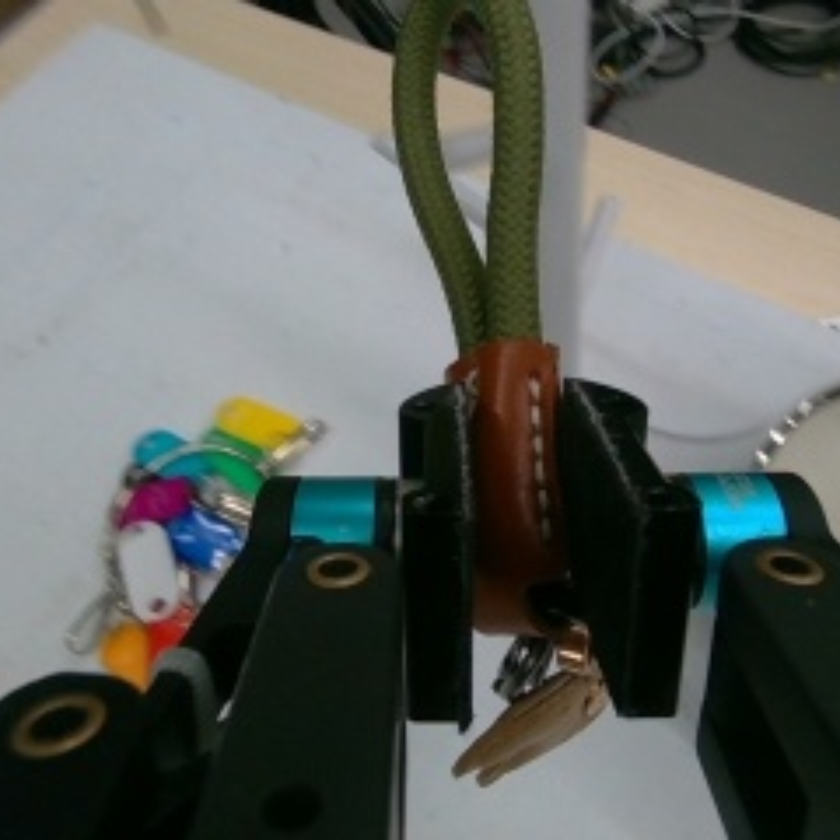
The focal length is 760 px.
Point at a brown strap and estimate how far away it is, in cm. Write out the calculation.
Location: (505, 372)
Opposite edges: (503, 340), (513, 631)
Size in pixels = √((513 − 503)² + (631 − 340)²) = 291 px
Actual size ≈ 4.4 cm
Depth = focal length × actual size ÷ size in pixels = 760 × 4.4 ÷ 291 = 11.5 cm
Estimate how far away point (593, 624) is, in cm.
9.2
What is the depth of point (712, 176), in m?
0.430
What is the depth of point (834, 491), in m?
0.269
